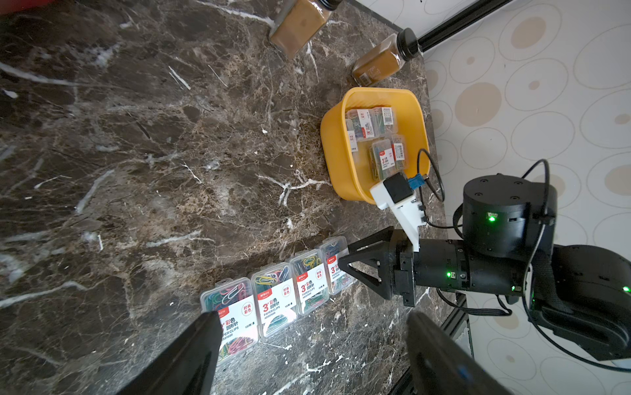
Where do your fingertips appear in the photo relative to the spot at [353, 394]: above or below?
above

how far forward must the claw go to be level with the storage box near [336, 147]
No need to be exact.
0.26 m

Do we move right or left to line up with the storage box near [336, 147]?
right

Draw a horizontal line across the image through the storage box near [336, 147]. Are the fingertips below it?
yes

